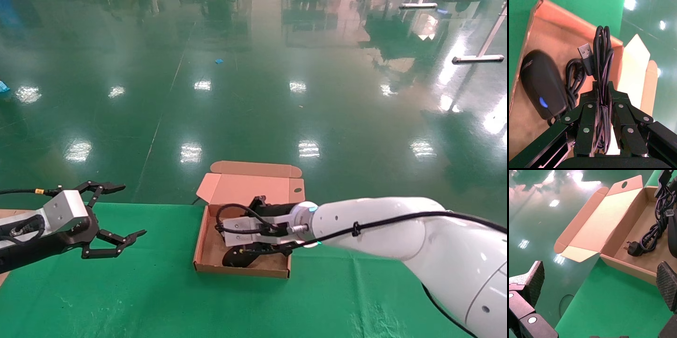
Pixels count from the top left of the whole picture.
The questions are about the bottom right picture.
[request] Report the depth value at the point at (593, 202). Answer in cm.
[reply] 61.2 cm.
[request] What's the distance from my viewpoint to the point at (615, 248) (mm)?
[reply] 458 mm.
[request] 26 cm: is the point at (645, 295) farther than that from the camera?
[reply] Yes.
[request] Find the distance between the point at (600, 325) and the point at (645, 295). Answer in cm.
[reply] 11.9 cm.
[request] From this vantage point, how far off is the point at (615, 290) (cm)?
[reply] 41.5 cm.
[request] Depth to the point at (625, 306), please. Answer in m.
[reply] 0.384 m.
